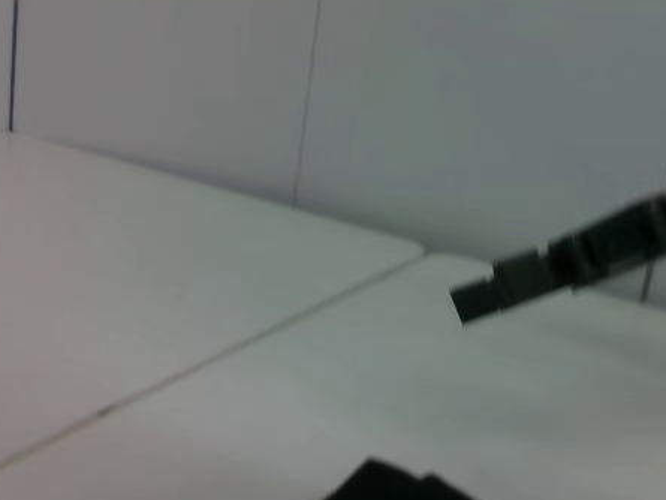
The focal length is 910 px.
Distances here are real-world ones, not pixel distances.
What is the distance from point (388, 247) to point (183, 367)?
1.149 ft

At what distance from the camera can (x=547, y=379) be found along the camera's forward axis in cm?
62.7

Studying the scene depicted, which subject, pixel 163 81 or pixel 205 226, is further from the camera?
pixel 163 81

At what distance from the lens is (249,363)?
591 millimetres

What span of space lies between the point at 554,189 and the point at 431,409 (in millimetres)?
371

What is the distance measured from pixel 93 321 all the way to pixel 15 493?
207mm

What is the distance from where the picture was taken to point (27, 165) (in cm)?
99.1

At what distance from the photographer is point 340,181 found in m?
0.959

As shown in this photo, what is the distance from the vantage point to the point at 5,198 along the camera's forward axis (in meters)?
0.867

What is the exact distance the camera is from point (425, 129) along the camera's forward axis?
90.6cm

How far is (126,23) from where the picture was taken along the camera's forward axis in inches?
40.53

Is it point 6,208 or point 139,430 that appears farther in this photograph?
point 6,208

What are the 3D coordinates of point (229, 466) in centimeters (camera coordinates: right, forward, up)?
(-5.2, 47.0, -11.0)

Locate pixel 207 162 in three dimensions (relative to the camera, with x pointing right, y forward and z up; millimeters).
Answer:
(-140, 1024, 98)

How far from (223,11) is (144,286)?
0.399m

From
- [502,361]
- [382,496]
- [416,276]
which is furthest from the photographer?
[416,276]

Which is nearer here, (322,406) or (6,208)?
(322,406)

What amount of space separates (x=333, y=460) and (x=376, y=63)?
1.720 ft

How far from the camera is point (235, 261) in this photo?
30.77 inches

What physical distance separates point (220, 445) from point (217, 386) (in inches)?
2.66

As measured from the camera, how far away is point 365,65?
92.0 cm

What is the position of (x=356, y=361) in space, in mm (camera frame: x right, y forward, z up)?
(16, 615, -75)

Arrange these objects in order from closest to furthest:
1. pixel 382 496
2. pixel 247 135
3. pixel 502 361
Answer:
pixel 382 496 < pixel 502 361 < pixel 247 135
